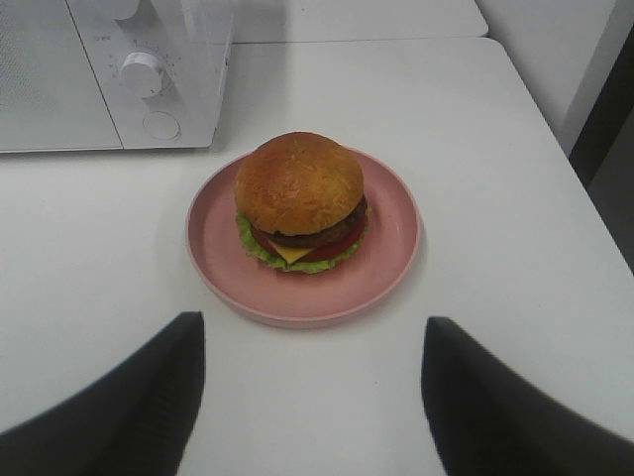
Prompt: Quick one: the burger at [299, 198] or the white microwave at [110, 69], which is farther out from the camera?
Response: The white microwave is further away.

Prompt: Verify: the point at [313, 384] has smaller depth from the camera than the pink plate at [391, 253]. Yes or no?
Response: Yes.

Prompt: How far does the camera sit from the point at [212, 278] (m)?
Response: Depth: 0.413 meters.

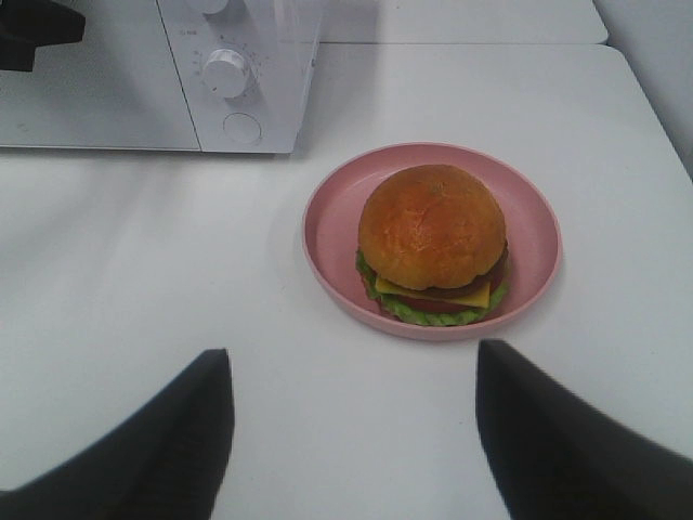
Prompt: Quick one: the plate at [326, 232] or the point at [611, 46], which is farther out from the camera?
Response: The point at [611, 46] is further away.

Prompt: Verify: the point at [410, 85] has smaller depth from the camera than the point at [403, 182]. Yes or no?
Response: No.

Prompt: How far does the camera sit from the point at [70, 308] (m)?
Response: Depth: 0.431 meters.

